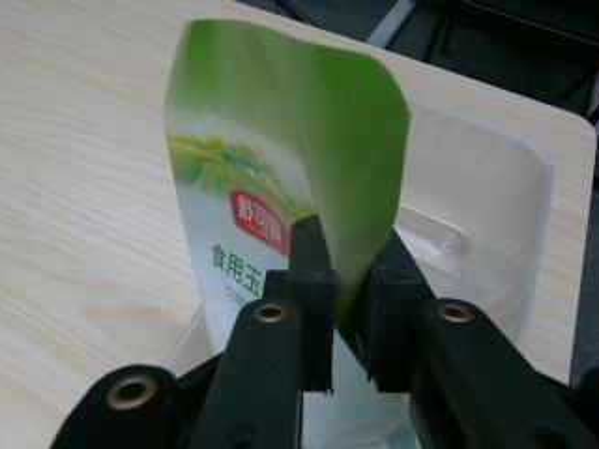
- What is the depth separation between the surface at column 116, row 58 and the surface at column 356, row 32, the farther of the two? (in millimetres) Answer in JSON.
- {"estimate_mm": 1044}
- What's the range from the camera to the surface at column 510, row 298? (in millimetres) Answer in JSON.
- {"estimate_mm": 208}
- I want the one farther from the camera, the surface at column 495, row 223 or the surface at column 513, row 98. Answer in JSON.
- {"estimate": "surface at column 513, row 98"}
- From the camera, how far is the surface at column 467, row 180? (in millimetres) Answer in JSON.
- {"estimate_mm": 278}
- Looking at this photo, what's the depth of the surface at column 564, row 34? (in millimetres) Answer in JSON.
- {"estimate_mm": 844}
